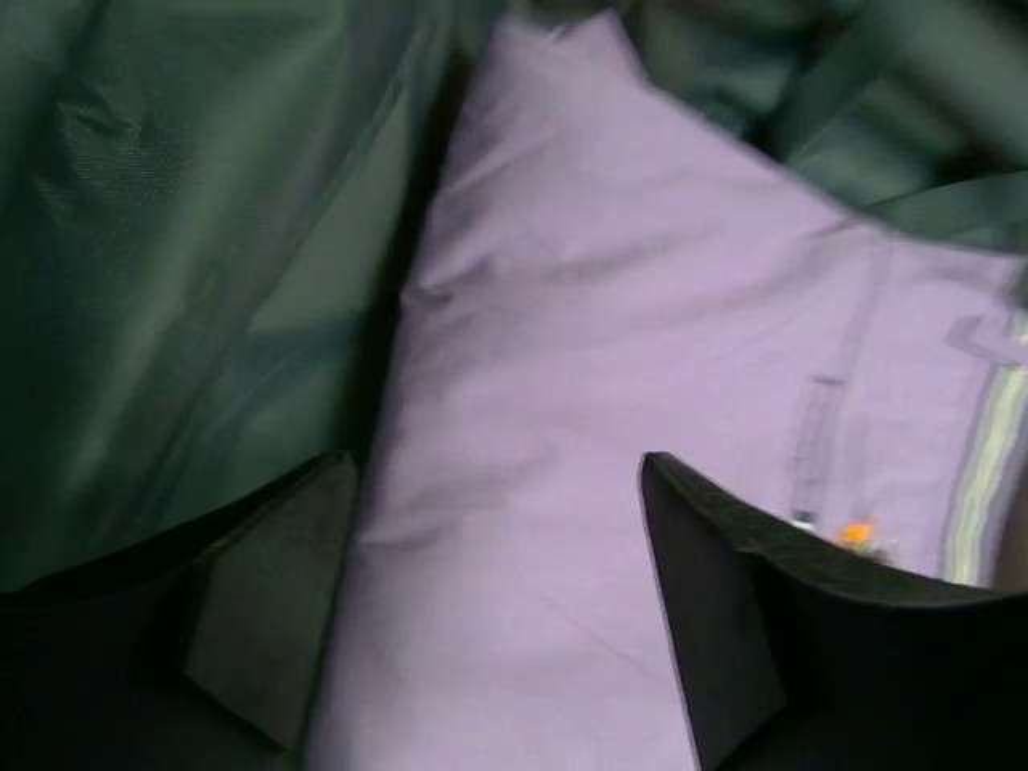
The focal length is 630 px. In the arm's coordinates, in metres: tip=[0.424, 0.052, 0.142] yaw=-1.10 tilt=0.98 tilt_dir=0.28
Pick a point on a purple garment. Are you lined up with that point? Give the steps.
Purple garment: pixel (643, 354)
Spot straight below the gripper: (448, 454)
Offset right in the picture ≈ 0.074 m
Offset up in the picture ≈ 0.036 m
Picture right, in the arm's axes = (cos(yaw), sin(yaw)) = (cos(-1.10), sin(-1.10)) = (0.454, -0.891)
Picture up, in the arm's axes = (-sin(yaw), cos(yaw)) = (0.891, 0.454)
Move = offset right * picture right + offset up * picture up = 0.074 * (0.454, -0.891) + 0.036 * (0.891, 0.454) = (0.066, -0.050) m
Target = tip + move = (0.424, 0.052) + (0.066, -0.050) = (0.490, 0.002) m
Distance to move = sqrt(0.066^2 + (-0.050)^2) = 0.083 m
Lined up (within 0.02 m)? 0.083 >= 0.02, so no
